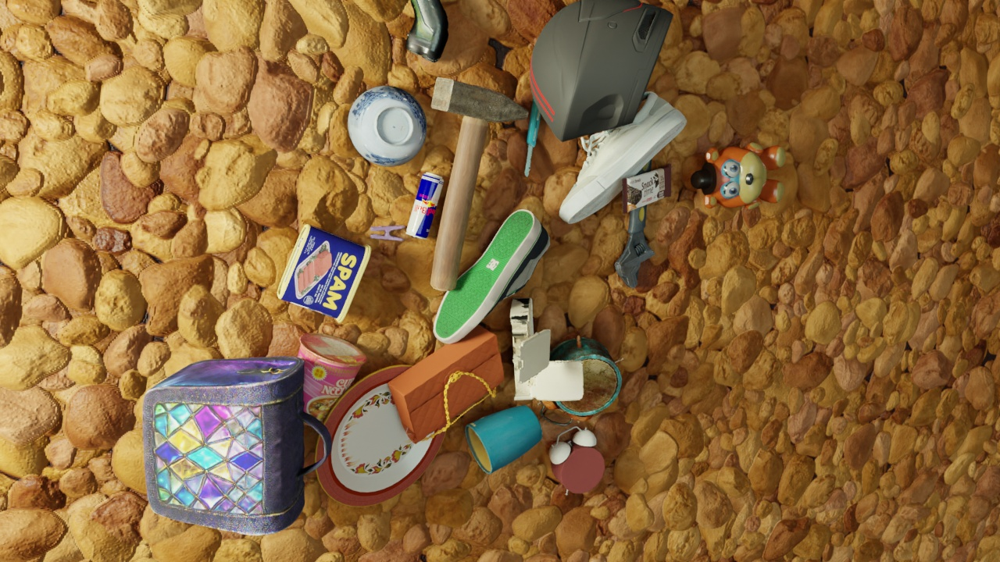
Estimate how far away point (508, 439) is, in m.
1.111
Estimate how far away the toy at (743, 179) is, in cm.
121.1
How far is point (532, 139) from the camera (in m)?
1.087
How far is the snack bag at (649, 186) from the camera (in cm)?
115.0
